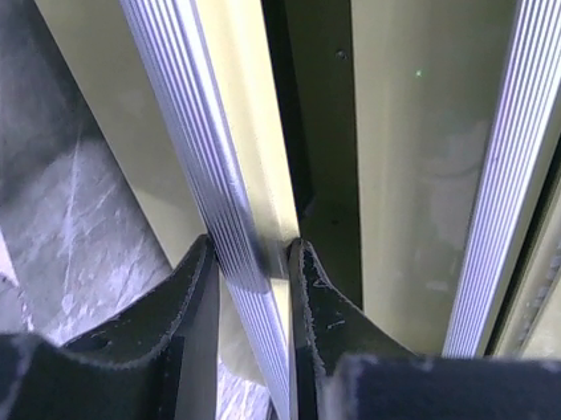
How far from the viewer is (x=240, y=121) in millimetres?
102

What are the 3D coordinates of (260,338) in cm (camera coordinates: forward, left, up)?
(16.0, 0.6, -3.9)

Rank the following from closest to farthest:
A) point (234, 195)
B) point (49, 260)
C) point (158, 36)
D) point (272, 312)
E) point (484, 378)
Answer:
1. point (484, 378)
2. point (158, 36)
3. point (234, 195)
4. point (272, 312)
5. point (49, 260)

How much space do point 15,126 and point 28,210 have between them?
2.6cm

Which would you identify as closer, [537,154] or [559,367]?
[559,367]

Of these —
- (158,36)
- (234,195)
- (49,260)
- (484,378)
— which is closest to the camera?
(484,378)

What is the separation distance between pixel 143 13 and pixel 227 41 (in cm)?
1.5

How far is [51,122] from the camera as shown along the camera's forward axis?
0.156 metres

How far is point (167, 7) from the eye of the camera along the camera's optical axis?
0.272 ft

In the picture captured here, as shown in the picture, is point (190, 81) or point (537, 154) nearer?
point (190, 81)

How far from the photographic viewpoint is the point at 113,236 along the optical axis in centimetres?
19.7

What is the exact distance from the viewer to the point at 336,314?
91 millimetres

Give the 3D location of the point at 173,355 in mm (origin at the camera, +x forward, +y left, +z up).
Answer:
(72, 15, -20)

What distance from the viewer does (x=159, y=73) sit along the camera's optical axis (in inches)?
3.77

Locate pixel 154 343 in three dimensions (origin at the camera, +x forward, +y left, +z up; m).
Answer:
(0.075, 0.018, -0.019)

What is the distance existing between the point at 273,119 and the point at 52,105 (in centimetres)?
8.1

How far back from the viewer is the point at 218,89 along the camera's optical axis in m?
0.094

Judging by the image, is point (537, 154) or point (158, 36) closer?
point (158, 36)

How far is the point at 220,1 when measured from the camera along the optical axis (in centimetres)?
8.3

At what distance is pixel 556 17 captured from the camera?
0.330 ft

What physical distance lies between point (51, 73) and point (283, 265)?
0.089 meters

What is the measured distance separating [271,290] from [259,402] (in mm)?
295

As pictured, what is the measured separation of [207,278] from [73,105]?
0.286 ft
